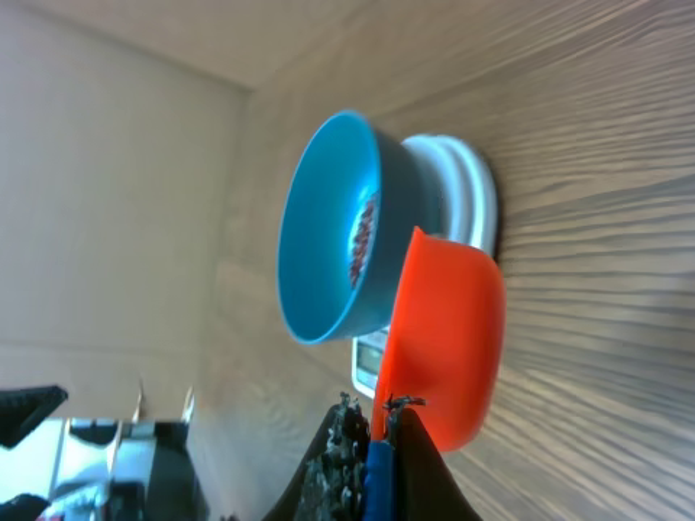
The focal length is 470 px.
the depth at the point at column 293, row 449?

57.0 cm

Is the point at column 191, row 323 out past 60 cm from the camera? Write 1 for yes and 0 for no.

1

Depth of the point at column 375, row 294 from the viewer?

28.6 cm

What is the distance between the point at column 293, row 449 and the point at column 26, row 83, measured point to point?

82.4 cm

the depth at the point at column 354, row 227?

42.1 cm

